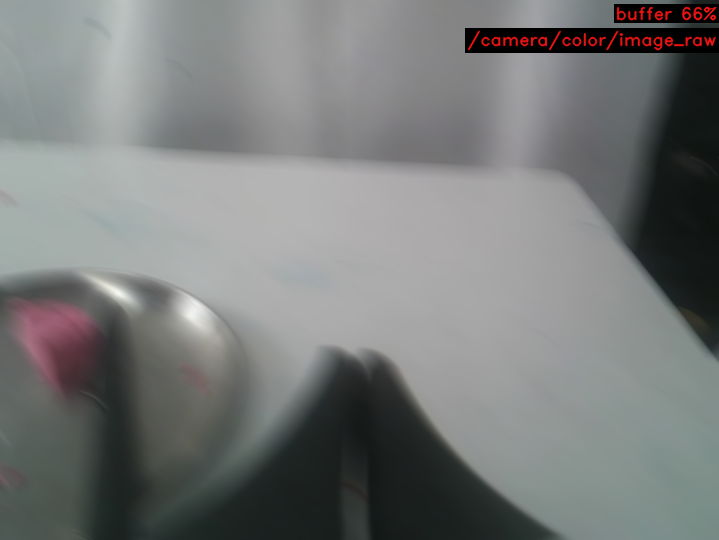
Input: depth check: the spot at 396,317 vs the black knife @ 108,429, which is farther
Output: the spot at 396,317
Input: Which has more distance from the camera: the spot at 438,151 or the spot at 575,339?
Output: the spot at 438,151
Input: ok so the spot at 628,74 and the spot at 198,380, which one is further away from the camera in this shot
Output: the spot at 628,74
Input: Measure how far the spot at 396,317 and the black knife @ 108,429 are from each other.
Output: ~226 mm
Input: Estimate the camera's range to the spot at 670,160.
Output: ~1608 mm
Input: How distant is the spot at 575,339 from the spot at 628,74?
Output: ~461 mm
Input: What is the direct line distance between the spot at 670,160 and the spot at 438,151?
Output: ~1128 mm
